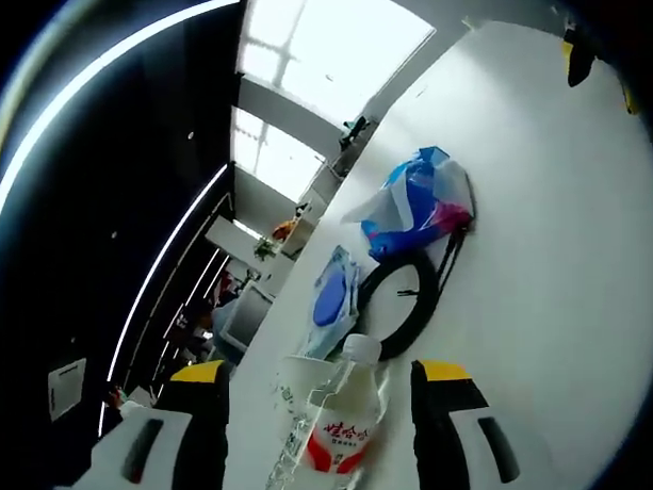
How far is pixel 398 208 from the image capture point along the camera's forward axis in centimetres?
23.7

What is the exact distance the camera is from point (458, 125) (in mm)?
331

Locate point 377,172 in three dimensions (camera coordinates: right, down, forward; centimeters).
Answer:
(16.3, -23.6, 68.4)

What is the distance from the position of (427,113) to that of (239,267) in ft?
18.056

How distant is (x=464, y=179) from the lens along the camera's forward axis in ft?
0.736

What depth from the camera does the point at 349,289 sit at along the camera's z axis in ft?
0.993

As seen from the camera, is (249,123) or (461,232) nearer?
(461,232)

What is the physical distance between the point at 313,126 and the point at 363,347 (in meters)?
3.627

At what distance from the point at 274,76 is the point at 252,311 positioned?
10.579 ft

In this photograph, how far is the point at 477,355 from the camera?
0.114 meters

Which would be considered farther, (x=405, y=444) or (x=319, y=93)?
(x=319, y=93)

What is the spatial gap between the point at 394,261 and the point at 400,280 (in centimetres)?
2.9

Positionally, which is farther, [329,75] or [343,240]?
[329,75]

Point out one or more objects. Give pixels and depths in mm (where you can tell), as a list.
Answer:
- blue plastic bag [419,207]: 220 mm
- black cable coil [402,307]
- clear water bottle [342,428]
- white table [562,266]
- blue wipes pack [330,301]: 340 mm
- clear cup [296,382]

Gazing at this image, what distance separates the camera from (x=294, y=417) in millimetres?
160

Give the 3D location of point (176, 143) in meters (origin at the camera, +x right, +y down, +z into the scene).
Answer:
(-2.557, -1.793, 2.939)

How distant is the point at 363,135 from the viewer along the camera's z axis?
2442 mm

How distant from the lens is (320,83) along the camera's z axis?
8.145ft
